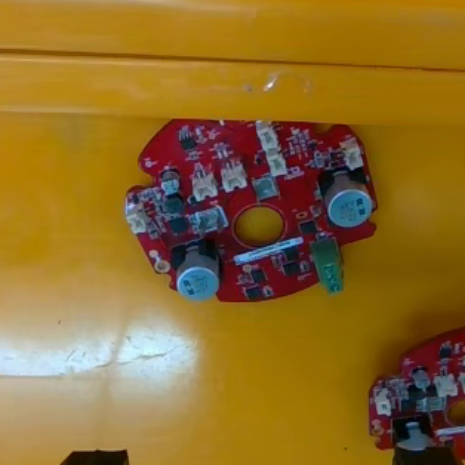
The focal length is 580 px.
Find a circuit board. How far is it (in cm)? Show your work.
Pixel: (199, 185)
Edges: (126, 208), (369, 214)
Size in the image = sqrt((369 - 126)^2 + (214 - 208)^2) = 243 px
Real size ≈ 8.9 cm
Depth = focal length * real size / size in the image = 580 * 8.9 / 243 = 21.2 cm
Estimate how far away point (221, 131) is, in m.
0.204
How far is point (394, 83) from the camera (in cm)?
14.9
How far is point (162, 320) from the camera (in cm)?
24.8
